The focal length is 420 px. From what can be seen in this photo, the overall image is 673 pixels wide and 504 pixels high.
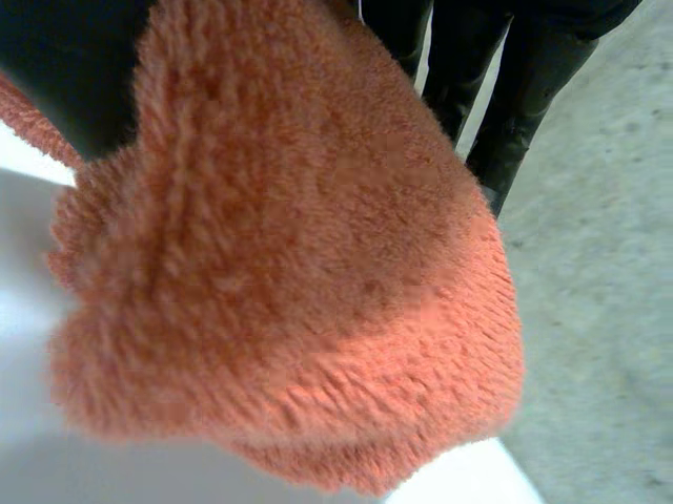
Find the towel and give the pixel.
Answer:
(285, 264)

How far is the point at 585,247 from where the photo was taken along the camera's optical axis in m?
0.486

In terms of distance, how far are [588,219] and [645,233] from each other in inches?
2.26

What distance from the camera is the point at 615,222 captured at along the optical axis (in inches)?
18.74

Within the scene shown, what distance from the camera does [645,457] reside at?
0.426 m

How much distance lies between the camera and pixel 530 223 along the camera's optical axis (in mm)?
520

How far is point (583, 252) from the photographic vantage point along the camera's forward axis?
486 mm

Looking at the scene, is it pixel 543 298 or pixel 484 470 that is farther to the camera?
pixel 543 298

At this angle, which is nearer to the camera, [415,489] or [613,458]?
[415,489]

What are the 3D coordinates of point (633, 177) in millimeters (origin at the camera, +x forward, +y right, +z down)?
(475, 349, -82)

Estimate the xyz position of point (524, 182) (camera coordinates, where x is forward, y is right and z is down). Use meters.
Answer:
(0.533, 0.247, -0.086)

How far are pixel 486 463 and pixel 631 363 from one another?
0.201 m

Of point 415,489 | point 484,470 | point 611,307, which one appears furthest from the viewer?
point 611,307

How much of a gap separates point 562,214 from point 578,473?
0.964 feet

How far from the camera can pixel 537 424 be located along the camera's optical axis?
477 mm

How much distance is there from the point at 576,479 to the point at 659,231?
289 millimetres

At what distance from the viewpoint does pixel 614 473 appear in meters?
0.436

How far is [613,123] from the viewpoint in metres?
0.495
